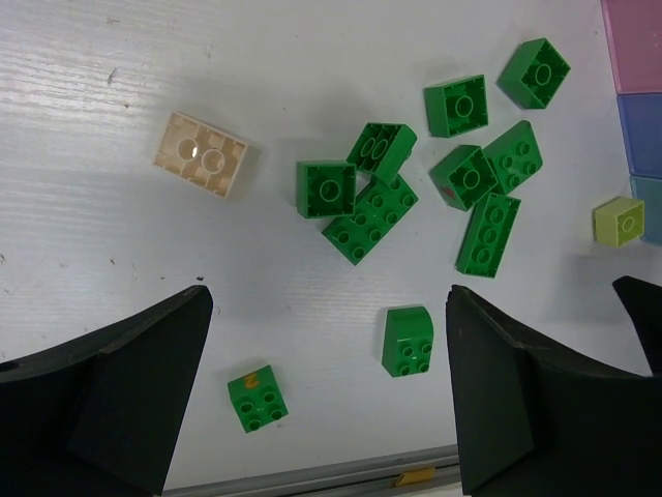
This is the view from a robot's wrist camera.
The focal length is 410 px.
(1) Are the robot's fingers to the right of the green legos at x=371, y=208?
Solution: No.
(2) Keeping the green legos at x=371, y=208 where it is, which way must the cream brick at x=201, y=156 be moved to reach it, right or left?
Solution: Right.
